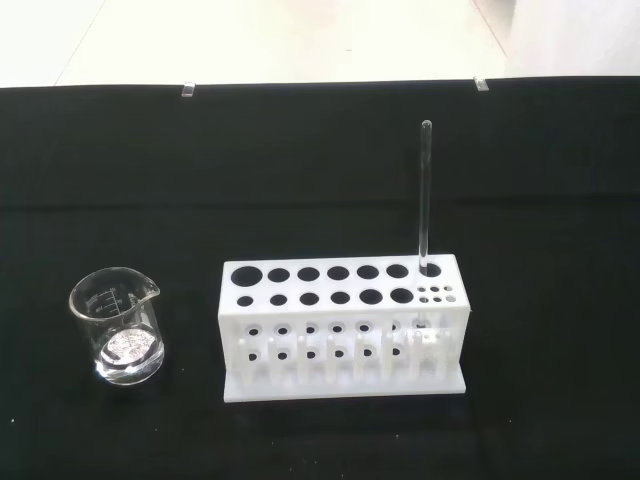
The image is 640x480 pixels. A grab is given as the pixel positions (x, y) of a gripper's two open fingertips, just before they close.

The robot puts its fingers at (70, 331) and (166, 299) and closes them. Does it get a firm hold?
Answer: Yes

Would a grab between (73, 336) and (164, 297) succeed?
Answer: Yes

